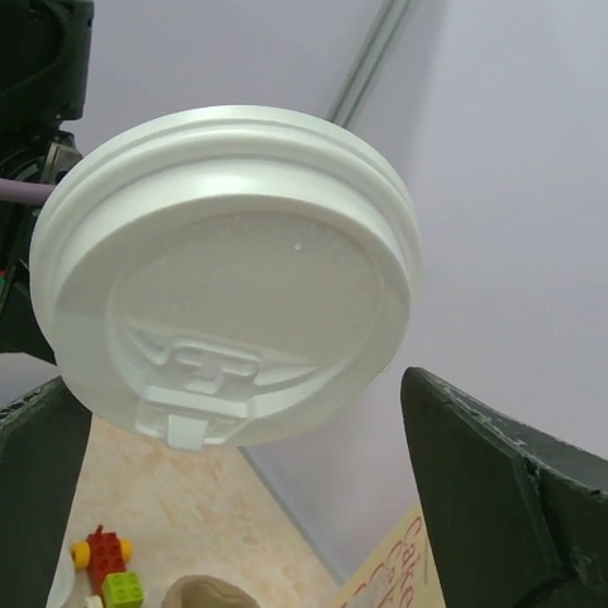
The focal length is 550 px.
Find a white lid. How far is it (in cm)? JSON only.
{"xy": [226, 250], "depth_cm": 10.0}
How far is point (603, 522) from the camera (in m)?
0.07
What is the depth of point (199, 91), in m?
0.69
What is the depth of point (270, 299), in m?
0.11
